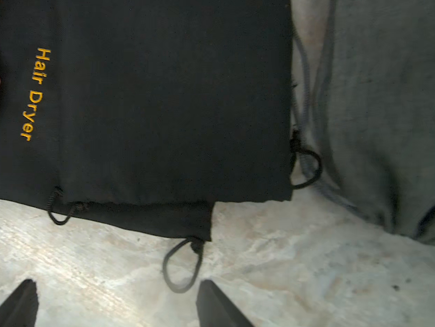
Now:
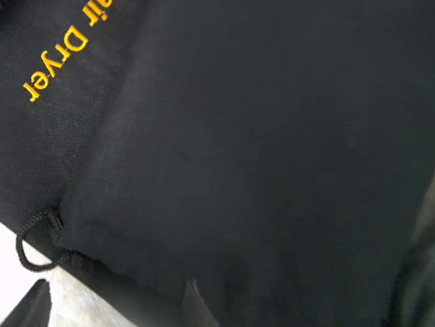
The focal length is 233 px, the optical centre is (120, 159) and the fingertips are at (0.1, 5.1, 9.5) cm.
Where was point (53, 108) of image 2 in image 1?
[40, 137]
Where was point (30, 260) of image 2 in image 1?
[59, 220]
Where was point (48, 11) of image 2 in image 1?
[17, 90]
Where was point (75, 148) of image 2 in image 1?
[56, 155]
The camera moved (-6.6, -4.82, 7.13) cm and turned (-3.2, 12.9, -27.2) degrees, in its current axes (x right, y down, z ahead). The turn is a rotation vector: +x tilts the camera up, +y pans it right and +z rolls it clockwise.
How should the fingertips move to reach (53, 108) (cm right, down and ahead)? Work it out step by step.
In image 1: (40, 137)
Lens distortion: small
Without the rotation = (40, 137) rotated by (3.2, -12.9, 27.2) degrees = (1, 70)
Shift in x = 1 − 53 = -52 px
Pixels from centre = 1 − 120 = -119 px
Depth = (focal length × move right − pixels from centre × move ahead) ÷ shift = (233 × (-6.6) − (-119) × 7.13) ÷ (-52) = (-1537.8 − (-848.47)) ÷ (-52) = -689.33 ÷ (-52) = 13.3 cm
Right of the camera ≈ -3.8 cm
Down from the camera ≈ -2.7 cm
Offset = (right, down, depth) − fingertips = (-3.8, -2.7, 13.3) − (0.1, 5.1, 9.5) = (-3.9, -7.8, 3.8) cm
Between the fingers? no
